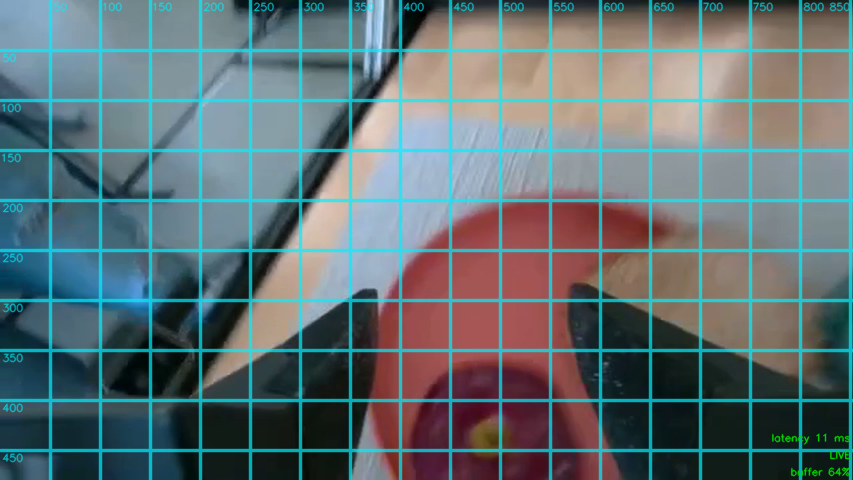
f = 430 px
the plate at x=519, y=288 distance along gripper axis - 137 mm
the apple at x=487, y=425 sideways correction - Right: 12 mm
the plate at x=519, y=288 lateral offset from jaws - Right: 45 mm
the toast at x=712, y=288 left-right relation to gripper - Right
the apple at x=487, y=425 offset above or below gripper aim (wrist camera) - Down: 64 mm
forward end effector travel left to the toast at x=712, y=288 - 86 mm
